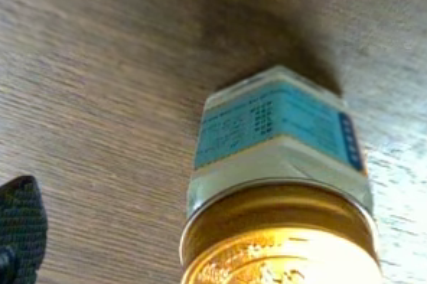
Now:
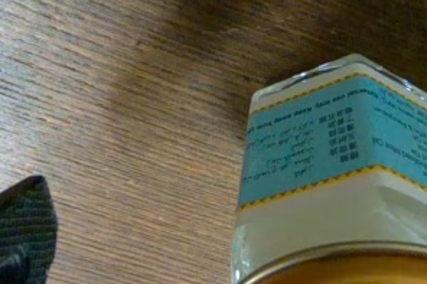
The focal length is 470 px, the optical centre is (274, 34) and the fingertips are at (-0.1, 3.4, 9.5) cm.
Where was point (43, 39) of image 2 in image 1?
[48, 62]
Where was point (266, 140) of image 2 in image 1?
[213, 127]
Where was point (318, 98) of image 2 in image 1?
[250, 97]
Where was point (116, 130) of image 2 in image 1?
[102, 132]
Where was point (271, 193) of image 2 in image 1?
[214, 158]
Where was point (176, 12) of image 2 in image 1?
[148, 39]
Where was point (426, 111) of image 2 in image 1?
[329, 105]
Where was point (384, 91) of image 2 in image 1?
[296, 91]
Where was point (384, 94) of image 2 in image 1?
[296, 92]
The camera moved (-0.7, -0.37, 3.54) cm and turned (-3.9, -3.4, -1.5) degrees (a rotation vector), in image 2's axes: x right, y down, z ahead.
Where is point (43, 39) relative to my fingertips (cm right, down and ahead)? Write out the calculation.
Match in image 1: (48, 62)
Lens distortion: small
Corrected for the turn = (48, 62) rotated by (3.9, 3.4, 1.5) degrees = (81, 24)
Parallax in x = 81 − 43 = 38 px
Pixels from centre = 81 − 274 = -193 px
Depth = (focal length × move right − pixels from centre × move ahead) / parallax = (470 × (-0.7) − (-193) × 3.54) / 38 = (-329 − (-683.22)) / 38 = 354.22 / 38 = 9.3 cm
Right of the camera = (x − centre x) × depth / focal length = (43 − 274) × 9.3 / 470 = -4.6 cm
Down from the camera = (y − centre y) × depth / focal length = (39 − 34) × 9.3 / 470 = 0.1 cm
Offset = (right, down, depth) − fingertips = (-4.6, 0.1, 9.3) − (-0.1, 3.4, 9.5) = (-4.5, -3.3, -0.2) cm
Would the fingertips close on that exact spot? no
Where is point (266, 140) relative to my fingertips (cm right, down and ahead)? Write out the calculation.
Match in image 1: (213, 127)
Lens distortion: small
Corrected for the turn = (213, 127) rotated by (3.9, 3.4, 1.5) degrees = (240, 92)
Parallax in y = 92 − 140 = -48 px
Pixels from centre = 92 − 34 = 58 px
Depth = (focal length × move down − pixels from centre × move ahead) / parallax = (470 × (-0.37) − 58 × 3.54) / (-48) = (-173.9 − 205.32) / (-48) = -379.22 / (-48) = 7.9 cm
Right of the camera = (x − centre x) × depth / focal length = (266 − 274) × 7.9 / 470 = -0.1 cm
Down from the camera = (y − centre y) × depth / focal length = (140 − 34) × 7.9 / 470 = 1.8 cm
Offset = (right, down, depth) − fingertips = (-0.1, 1.8, 7.9) − (-0.1, 3.4, 9.5) = (0.0, -1.6, -1.6) cm
Would the fingertips close on that exact spot? no
